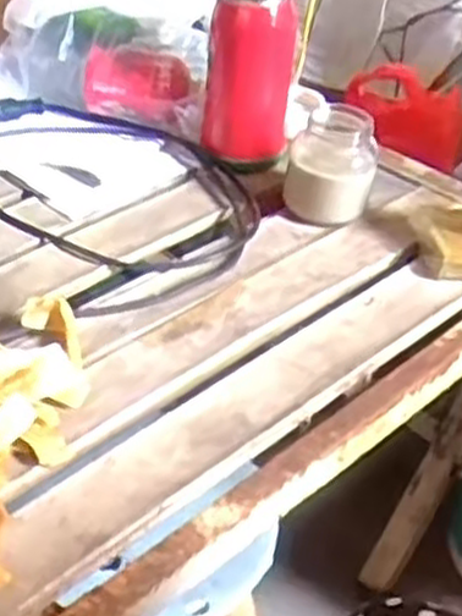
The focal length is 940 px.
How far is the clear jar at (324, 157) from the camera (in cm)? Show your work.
Endpoints: (330, 103), (330, 226)
Physical span ~ 11.2 cm
Apparent span = 226 - 103 = 123 px
Distance = focal length * physical span / apparent span = 940 * 11.2 / 123 = 85.6 cm
